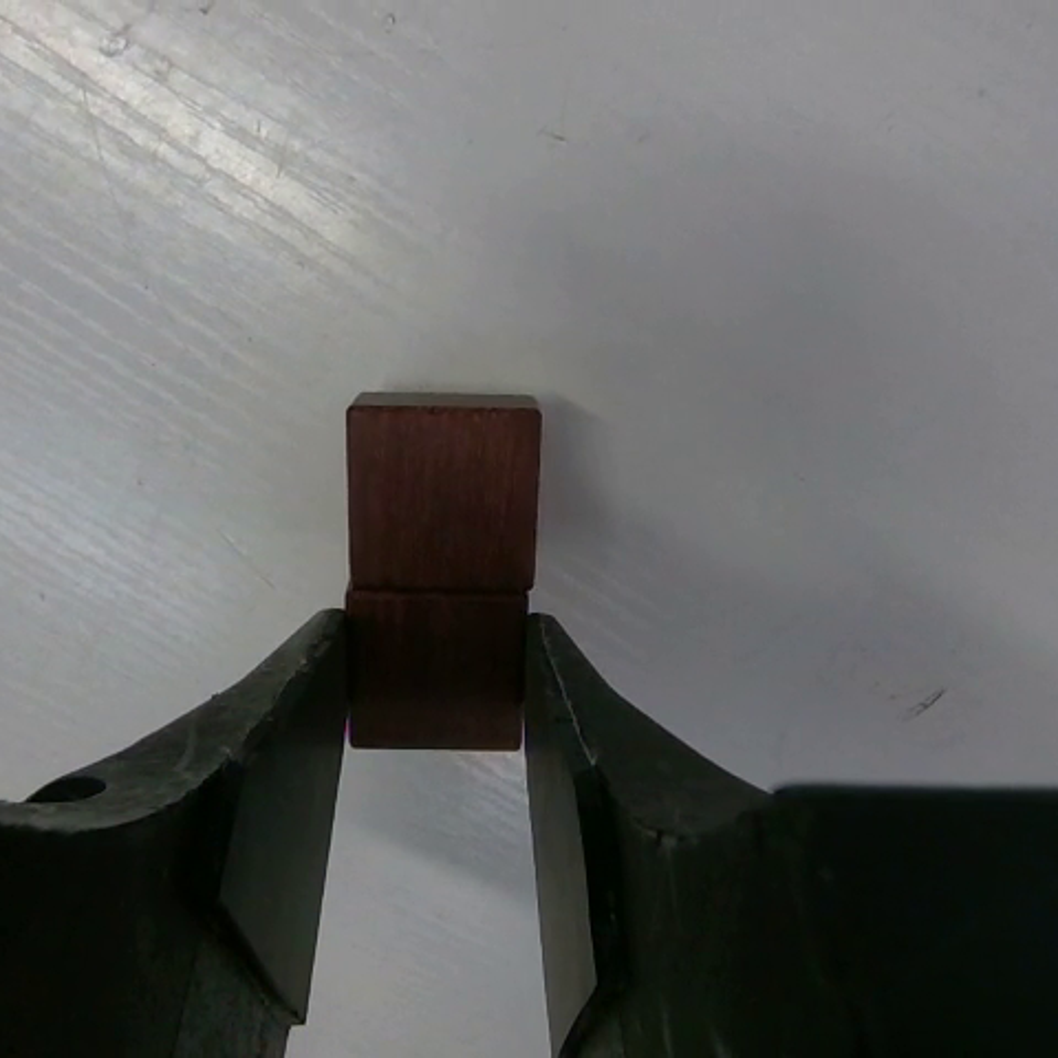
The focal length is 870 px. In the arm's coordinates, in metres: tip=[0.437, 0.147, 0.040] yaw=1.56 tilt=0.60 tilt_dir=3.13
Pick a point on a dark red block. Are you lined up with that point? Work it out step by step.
Dark red block: pixel (437, 660)
Where the gripper would land if it went straight down: (435, 633)
Gap right in the image ≈ 0.001 m
Gap up in the image ≈ -0.002 m
Image right, in the arm's axes = (cos(yaw), sin(yaw)) = (cos(1.56), sin(1.56)) = (0.011, 1.000)
Image up, in the arm's axes = (-sin(yaw), cos(yaw)) = (-1.000, 0.011)
Move = gap right · image right + gap up · image up = 0.001 · (0.011, 1.000) + (-0.002) · (-1.000, 0.011) = (0.002, 0.001) m
Goal = tip + move = (0.437, 0.147) + (0.002, 0.001) = (0.439, 0.148) m
Length of the move = √(0.002² + 0.001²) = 0.002 m
Lined up (within 0.02 m)? 0.002 < 0.02, so yes
